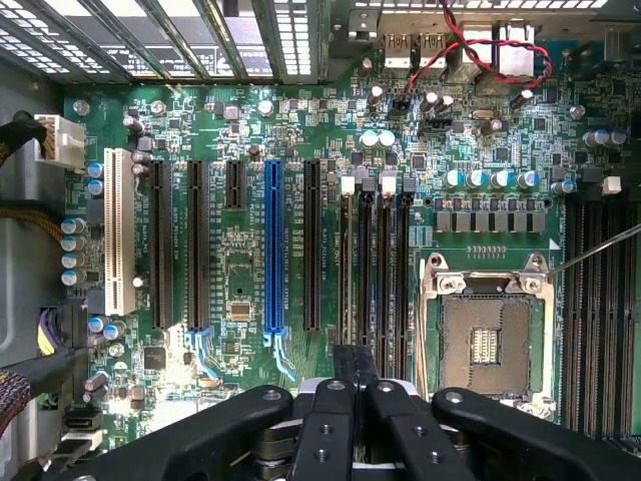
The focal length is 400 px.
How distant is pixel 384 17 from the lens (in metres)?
0.181

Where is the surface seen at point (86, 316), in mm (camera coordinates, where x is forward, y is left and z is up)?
(210, 125, -38)

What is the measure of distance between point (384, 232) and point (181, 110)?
12.7 cm

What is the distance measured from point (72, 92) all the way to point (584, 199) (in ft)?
0.914

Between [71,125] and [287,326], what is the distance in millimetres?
151

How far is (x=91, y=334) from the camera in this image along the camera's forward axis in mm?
211

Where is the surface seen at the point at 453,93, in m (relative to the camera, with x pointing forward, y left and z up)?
(0.212, -0.072, 0.082)

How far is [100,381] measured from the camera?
209 millimetres

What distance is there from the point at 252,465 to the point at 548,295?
187 mm

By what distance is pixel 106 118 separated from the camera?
0.210 meters

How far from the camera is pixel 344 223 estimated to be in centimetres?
21.2

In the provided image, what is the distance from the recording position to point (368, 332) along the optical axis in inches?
8.39

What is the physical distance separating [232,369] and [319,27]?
0.564 feet

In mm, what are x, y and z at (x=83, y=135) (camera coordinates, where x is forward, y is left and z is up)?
(208, 126, 58)

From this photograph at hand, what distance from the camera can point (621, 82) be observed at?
21.4 cm

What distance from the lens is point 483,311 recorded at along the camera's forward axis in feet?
0.703

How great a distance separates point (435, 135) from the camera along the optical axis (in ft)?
0.698

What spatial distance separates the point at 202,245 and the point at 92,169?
6.8cm
